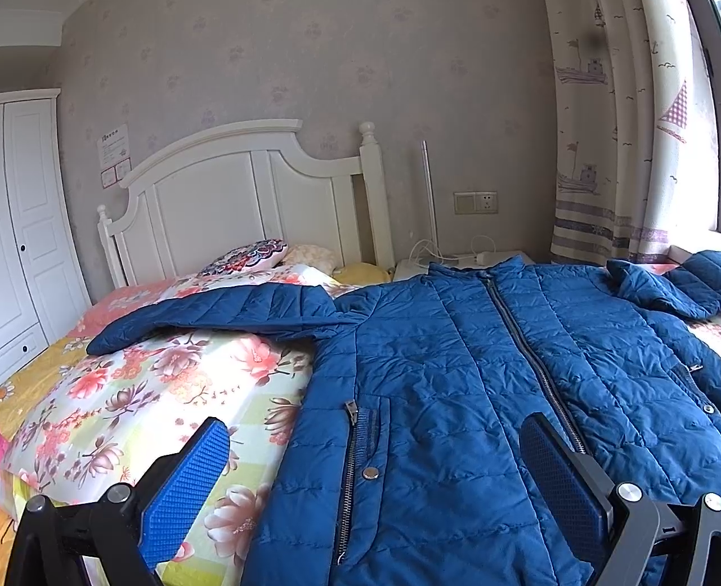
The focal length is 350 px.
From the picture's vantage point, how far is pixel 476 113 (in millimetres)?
1161

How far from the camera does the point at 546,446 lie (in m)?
0.09

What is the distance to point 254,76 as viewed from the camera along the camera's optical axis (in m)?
1.23

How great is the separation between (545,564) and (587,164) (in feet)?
3.61

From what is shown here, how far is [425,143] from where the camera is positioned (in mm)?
1167

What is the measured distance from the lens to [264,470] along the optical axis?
284mm

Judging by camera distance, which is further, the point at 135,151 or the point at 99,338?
the point at 135,151

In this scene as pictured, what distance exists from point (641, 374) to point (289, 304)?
0.49 meters

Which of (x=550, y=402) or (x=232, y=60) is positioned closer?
(x=550, y=402)

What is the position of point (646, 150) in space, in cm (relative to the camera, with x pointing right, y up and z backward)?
(60.6, 32.8, -50.9)

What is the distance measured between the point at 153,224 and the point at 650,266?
192.6 cm

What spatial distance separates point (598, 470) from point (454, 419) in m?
0.23

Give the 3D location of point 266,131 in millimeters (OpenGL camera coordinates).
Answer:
(-381, 657, -1263)

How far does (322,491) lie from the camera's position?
237 mm

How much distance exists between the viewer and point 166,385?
0.36 m

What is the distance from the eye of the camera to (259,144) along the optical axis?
1.29 metres

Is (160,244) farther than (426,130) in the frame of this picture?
Yes

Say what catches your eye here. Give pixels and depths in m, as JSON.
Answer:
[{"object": "quilted blue puffer jacket", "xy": [486, 401], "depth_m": 0.297}, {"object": "floral bedspread", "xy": [148, 379], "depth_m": 0.384}]
